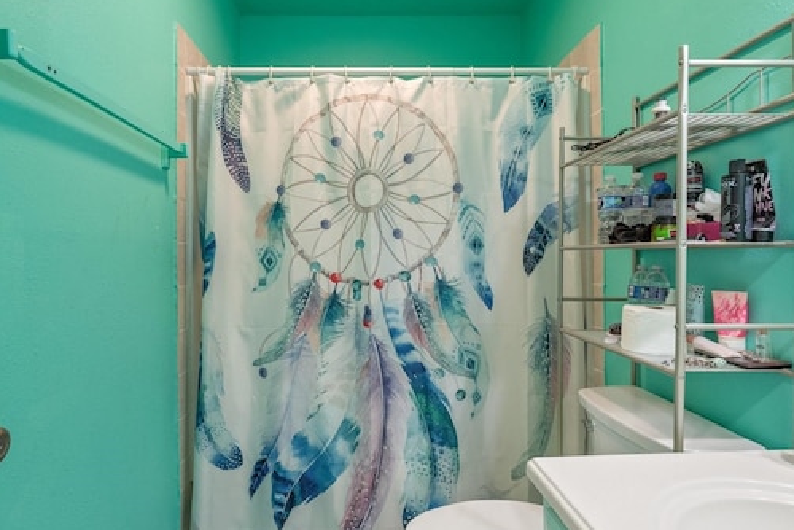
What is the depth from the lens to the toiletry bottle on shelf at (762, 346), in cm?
90.5
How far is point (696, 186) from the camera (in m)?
1.021
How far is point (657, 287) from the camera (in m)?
1.074
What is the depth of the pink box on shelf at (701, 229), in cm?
92.4
